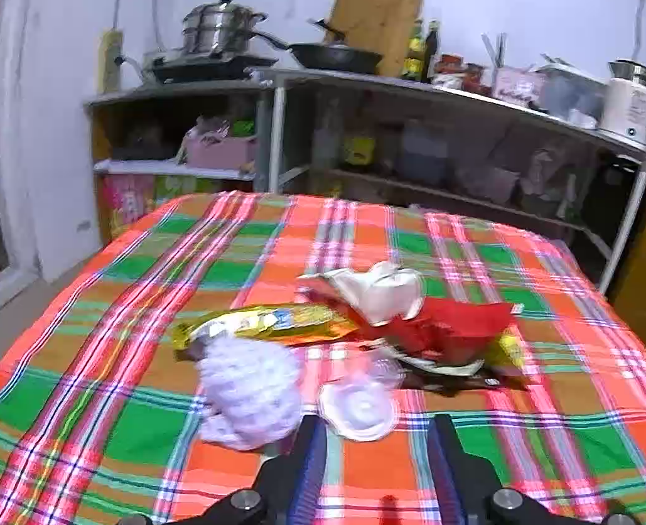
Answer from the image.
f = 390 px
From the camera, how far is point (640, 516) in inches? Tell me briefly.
Maybe 5.2 in.
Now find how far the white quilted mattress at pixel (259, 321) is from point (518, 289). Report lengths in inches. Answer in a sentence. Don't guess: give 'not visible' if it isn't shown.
not visible
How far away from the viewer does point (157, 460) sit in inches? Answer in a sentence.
Point (157, 460) sits about 6.9 in away.
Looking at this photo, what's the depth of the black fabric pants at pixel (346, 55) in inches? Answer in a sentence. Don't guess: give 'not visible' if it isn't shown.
not visible
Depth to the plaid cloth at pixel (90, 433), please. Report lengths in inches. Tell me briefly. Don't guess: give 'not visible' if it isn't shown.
Around 7.3 in.
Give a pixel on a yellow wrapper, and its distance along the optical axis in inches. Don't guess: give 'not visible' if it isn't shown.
(265, 323), 10.0 in
